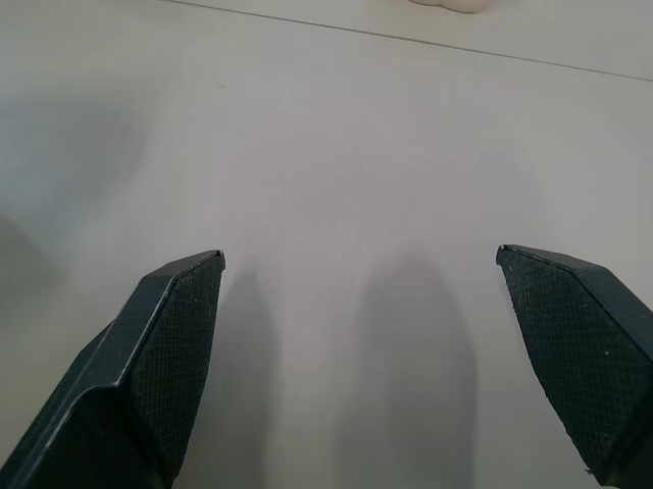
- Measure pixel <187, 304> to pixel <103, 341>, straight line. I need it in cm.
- 1.7 centimetres.
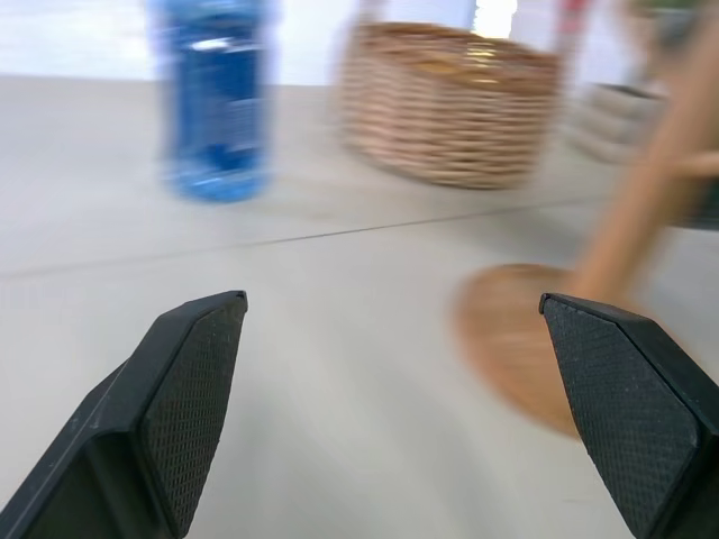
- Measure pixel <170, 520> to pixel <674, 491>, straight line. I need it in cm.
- 7.1 centimetres.
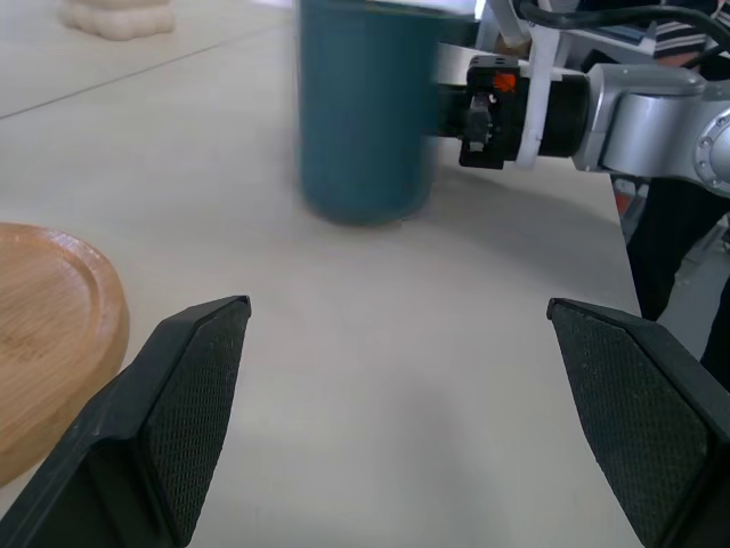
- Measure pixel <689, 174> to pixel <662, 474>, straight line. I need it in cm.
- 25.0 centimetres.
